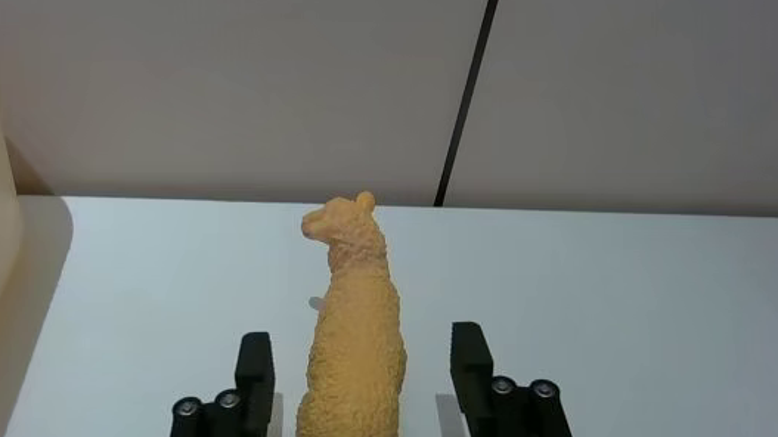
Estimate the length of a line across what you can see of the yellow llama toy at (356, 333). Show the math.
Real size ≈ 2.6 cm
Edges: (315, 333), (402, 335)
Size in the image = √((402 - 315)² + (335 - 333)²) = 87 px
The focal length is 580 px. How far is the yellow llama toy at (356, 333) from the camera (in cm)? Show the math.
Depth = focal length × real size / size in the image = 580 × 2.6 / 87 = 17.3 cm
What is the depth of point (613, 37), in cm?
26.3
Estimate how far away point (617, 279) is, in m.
0.28
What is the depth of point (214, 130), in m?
0.28
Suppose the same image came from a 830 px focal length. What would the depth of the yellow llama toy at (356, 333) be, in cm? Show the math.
Depth = focal length × real size / size in the image = 830 × 2.6 / 87 = 24.8 cm
